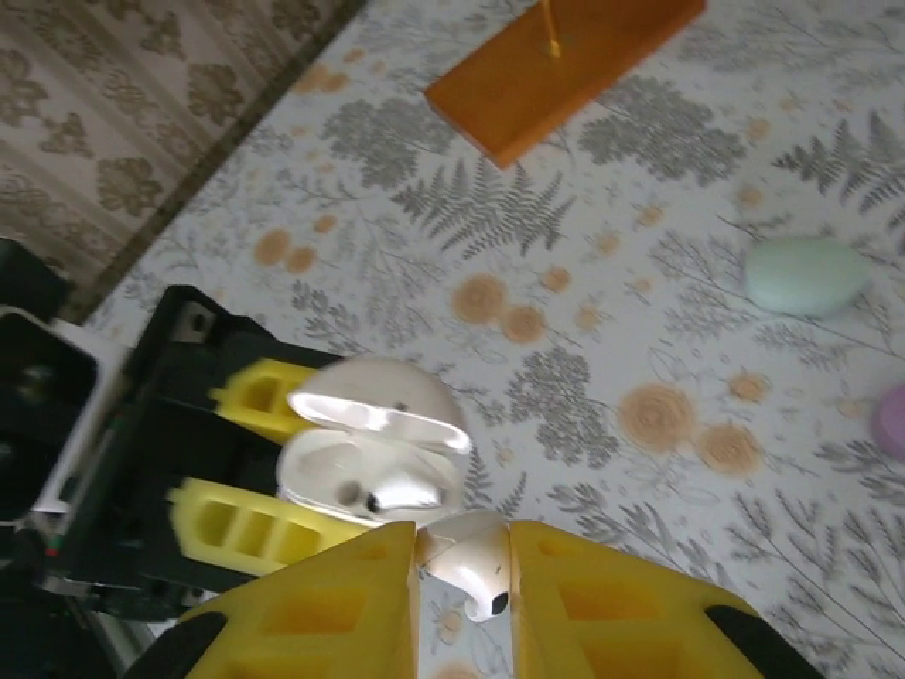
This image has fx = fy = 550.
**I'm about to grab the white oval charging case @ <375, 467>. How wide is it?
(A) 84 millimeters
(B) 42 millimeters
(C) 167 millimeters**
B

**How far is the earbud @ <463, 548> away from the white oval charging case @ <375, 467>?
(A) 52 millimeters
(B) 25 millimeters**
A

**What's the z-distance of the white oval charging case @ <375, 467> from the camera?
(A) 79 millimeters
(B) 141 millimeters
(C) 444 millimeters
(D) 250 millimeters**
B

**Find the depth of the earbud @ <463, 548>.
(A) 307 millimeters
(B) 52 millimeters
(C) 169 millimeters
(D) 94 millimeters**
D

